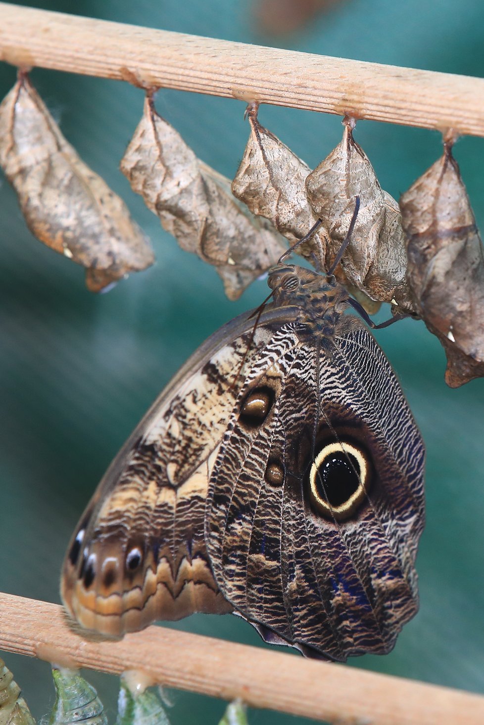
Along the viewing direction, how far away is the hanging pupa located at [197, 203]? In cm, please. Approximately 20.3 centimetres.
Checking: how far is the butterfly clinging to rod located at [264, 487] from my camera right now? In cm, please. Approximately 19.6 centimetres.
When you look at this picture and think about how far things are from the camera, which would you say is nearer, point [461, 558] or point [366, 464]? Point [366, 464].
